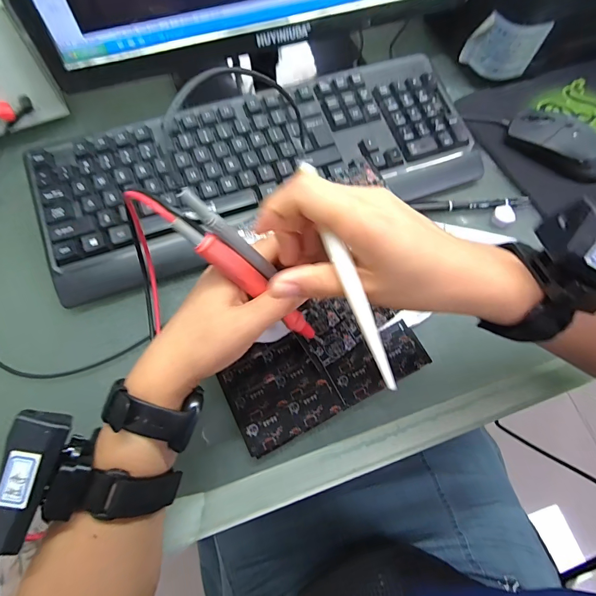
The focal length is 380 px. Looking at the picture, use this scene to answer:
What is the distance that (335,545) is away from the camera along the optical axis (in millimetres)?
476

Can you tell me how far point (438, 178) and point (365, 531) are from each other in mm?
437

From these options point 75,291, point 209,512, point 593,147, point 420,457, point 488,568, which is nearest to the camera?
point 209,512

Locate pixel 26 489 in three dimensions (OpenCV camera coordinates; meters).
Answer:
(-0.149, 0.105, 0.209)

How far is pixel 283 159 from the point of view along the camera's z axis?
0.38 m

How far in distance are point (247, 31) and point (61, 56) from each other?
0.17m

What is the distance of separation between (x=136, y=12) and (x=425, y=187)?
0.47 meters

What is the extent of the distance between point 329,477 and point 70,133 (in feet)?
1.52

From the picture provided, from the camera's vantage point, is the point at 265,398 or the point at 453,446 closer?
the point at 265,398

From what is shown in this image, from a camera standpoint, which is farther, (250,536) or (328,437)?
(250,536)

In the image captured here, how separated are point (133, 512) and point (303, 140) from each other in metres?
0.35

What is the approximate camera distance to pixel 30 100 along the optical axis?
38.9 cm

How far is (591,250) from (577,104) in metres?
0.40

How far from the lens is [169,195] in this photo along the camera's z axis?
0.36 meters

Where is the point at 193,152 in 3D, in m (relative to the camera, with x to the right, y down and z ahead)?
(-0.102, -0.142, 0.371)

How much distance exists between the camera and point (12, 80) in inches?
14.53

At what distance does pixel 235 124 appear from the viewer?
0.38m

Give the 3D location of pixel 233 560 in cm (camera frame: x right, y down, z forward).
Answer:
(-8.1, 32.9, 47.6)

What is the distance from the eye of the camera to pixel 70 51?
33.9 cm

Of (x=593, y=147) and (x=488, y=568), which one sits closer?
(x=593, y=147)

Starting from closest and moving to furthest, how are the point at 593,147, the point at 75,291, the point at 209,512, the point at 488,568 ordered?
the point at 209,512
the point at 75,291
the point at 593,147
the point at 488,568

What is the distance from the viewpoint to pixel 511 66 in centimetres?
45.1

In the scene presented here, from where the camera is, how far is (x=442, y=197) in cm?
40.8
